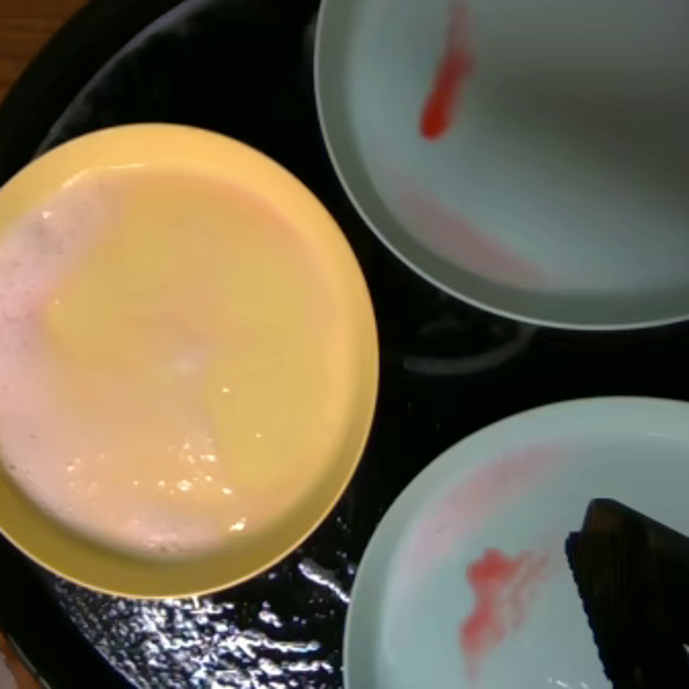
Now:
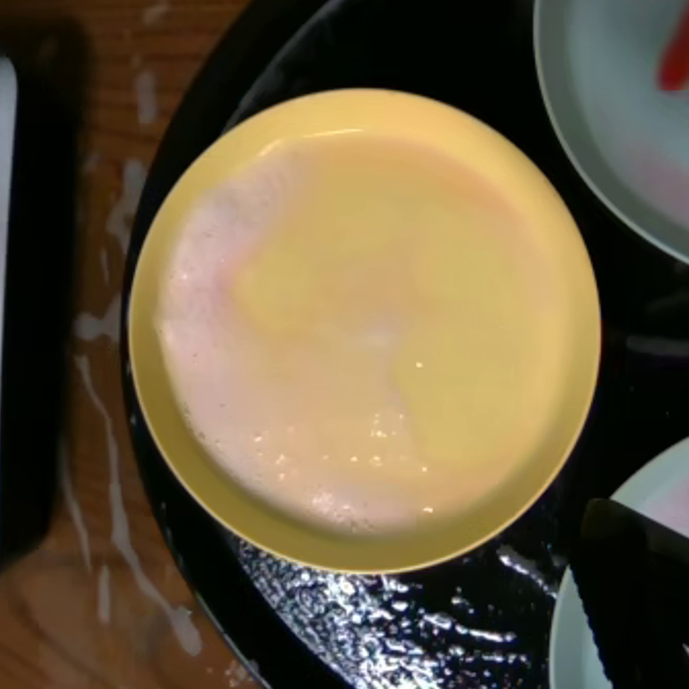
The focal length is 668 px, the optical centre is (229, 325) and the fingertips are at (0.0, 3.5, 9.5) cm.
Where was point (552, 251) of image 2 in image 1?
[337, 281]
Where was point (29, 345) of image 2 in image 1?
out of view
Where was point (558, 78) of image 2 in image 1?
[337, 123]
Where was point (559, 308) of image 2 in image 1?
[345, 334]
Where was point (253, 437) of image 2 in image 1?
[65, 467]
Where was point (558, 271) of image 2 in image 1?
[343, 300]
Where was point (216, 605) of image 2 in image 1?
[29, 648]
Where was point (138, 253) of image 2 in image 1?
out of view
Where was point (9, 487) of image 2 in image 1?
out of view
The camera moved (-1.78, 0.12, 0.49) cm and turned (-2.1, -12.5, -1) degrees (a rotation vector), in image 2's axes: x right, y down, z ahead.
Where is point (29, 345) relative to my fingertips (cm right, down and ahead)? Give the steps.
In image 1: out of view, so can't triangulate
Depth ≈ 32.5 cm
Right of the camera = (x - centre x) * depth / focal length = (29 - 229) * 32.5 / 668 = -9.7 cm
Down from the camera = (y - centre y) * depth / focal length = (345 - 325) * 32.5 / 668 = 1.0 cm
From the fingertips = (right, down, depth) - fingertips = (-9.7, 1.0, 32.5) - (0.0, 3.5, 9.5) = (-9.7, -2.5, 23.0) cm
If I closed now, would that point be between the fingertips? no
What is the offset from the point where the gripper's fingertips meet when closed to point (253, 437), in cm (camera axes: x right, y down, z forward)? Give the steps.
In image 1: (65, 467)
Lens distortion: small
With the camera's turn undone = (65, 467) rotated by (2.1, 12.5, 1) degrees = (212, 436)
Parallax in x = 212 - 253 = -41 px
Pixels from centre = 212 - 229 = -17 px
Depth = (focal length * move right - pixels from centre * move ahead) / parallax = (668 * (-1.78) - (-17) * 0.49) / (-41) = (-1189.04 - (-8.33)) / (-41) = -1180.71 / (-41) = 28.8 cm
Right of the camera = (x - centre x) * depth / focal length = (253 - 229) * 28.8 / 668 = 1.0 cm
Down from the camera = (y - centre y) * depth / focal length = (437 - 325) * 28.8 / 668 = 4.8 cm
From the fingertips = (right, down, depth) - fingertips = (1.0, 4.8, 28.8) - (0.0, 3.5, 9.5) = (1.0, 1.3, 19.3) cm
If I closed now, would that point be between the fingertips? no
